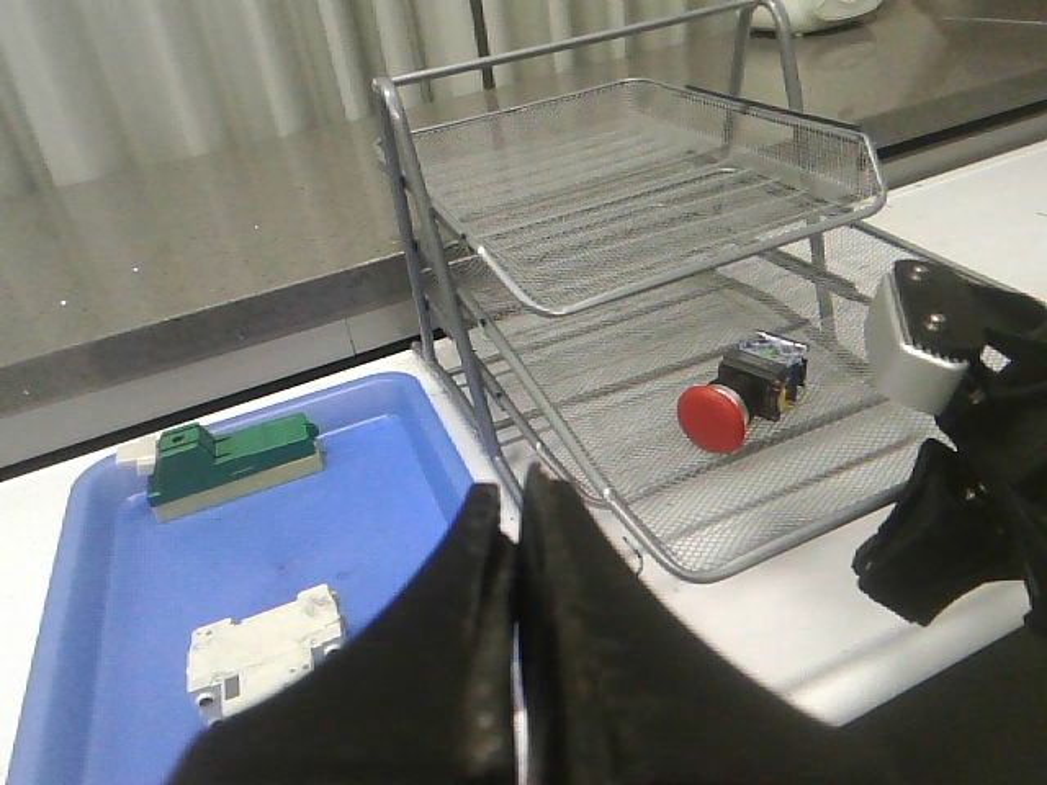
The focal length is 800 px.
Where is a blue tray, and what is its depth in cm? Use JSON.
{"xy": [110, 715], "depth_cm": 43.2}
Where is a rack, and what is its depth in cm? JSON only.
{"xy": [642, 221], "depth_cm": 53.2}
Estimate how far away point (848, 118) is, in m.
0.878
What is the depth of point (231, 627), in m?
0.427
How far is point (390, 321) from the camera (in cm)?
74.9
